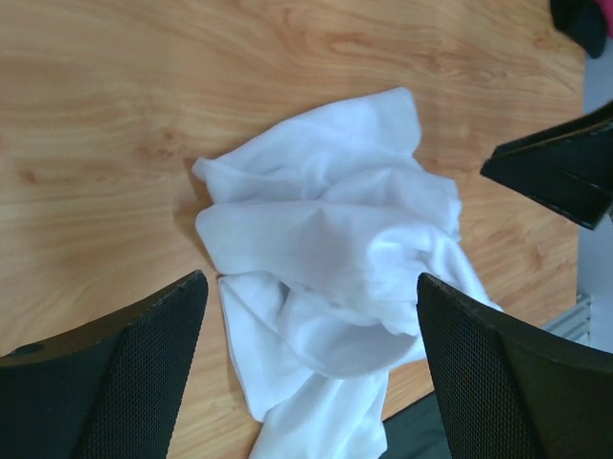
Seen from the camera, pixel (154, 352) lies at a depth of 10.0 centimeters.
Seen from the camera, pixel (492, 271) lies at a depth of 48.6 centimeters.
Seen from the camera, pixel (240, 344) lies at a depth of 27.0 centimeters.
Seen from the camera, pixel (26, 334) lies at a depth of 19.9 centimeters.
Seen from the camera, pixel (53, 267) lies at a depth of 20.4 centimeters.
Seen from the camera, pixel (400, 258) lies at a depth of 20.3 centimeters.
